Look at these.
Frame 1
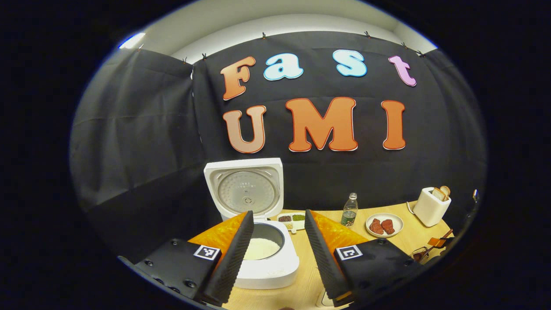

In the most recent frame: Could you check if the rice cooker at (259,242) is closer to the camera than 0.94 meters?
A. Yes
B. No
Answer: A. Yes
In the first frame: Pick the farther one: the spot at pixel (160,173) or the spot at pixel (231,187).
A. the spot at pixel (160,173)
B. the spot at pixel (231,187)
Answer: A. the spot at pixel (160,173)
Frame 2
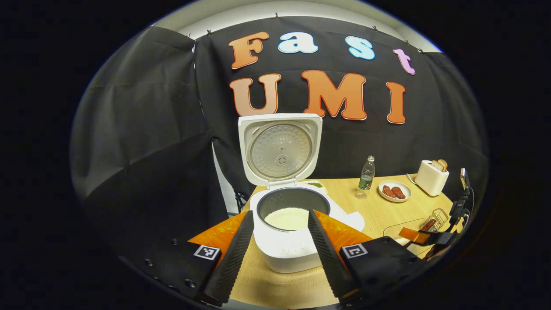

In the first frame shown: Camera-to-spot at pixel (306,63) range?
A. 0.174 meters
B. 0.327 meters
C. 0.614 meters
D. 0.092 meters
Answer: C. 0.614 meters
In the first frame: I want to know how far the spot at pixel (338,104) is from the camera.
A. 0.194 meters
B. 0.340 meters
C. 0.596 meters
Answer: C. 0.596 meters
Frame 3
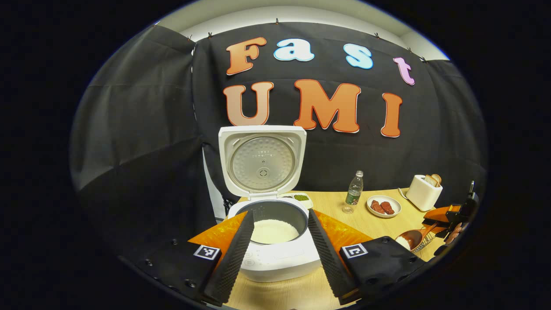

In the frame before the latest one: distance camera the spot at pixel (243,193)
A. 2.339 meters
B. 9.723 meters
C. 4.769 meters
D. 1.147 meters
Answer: D. 1.147 meters
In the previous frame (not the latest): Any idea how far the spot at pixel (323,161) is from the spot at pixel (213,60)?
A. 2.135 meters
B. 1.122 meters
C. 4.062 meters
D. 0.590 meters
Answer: B. 1.122 meters
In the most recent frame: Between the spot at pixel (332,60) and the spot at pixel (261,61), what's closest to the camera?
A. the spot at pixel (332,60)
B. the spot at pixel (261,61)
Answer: A. the spot at pixel (332,60)
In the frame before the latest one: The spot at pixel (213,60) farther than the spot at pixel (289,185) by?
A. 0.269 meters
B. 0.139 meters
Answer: A. 0.269 meters
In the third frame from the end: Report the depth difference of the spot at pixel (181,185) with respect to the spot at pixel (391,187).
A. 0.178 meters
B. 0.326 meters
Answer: A. 0.178 meters
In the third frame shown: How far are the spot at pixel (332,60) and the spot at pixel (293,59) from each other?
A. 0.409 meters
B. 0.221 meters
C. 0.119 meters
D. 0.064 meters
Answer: B. 0.221 meters
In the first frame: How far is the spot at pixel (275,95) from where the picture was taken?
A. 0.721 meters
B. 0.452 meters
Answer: A. 0.721 meters
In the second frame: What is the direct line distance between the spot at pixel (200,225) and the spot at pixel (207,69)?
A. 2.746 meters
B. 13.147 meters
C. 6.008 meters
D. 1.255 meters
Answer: D. 1.255 meters
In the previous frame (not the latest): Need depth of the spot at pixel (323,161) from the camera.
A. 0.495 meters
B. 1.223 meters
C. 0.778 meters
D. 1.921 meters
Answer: C. 0.778 meters
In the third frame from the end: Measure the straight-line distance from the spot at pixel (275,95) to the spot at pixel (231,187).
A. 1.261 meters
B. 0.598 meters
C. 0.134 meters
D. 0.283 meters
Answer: B. 0.598 meters
